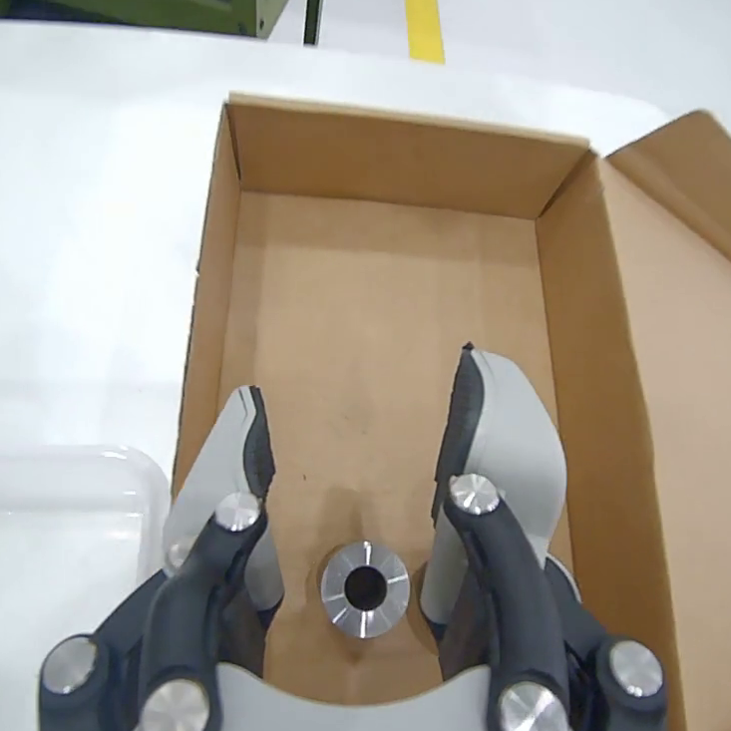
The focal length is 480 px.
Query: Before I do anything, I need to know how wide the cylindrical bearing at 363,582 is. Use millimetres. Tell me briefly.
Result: 38 mm or so.
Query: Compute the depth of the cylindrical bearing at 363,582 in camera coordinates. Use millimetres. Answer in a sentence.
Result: That's 206 mm.
